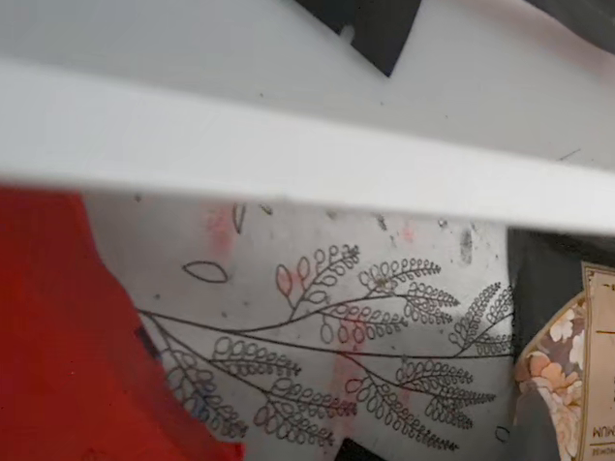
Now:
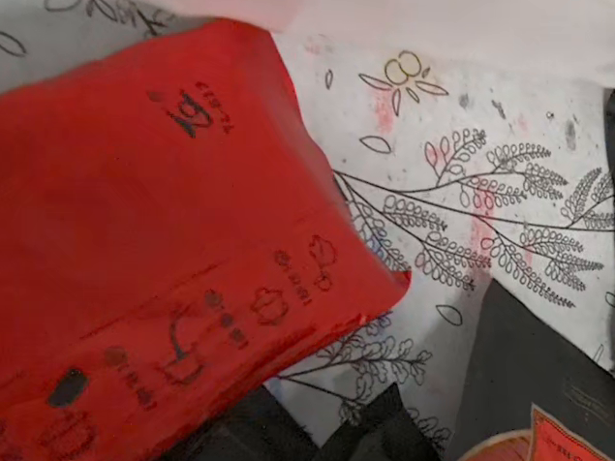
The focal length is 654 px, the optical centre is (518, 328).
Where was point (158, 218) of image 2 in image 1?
out of view
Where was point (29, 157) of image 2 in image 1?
out of view
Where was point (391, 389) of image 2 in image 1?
out of view
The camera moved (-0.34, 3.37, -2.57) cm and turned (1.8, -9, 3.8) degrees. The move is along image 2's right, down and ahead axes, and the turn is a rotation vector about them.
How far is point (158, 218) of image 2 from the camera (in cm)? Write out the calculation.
Match in image 1: out of view, so can't triangulate
Estimated depth ~ 9.2 cm
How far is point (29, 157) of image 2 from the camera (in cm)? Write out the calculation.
Match in image 1: out of view, so can't triangulate
Estimated depth ~ 8.3 cm
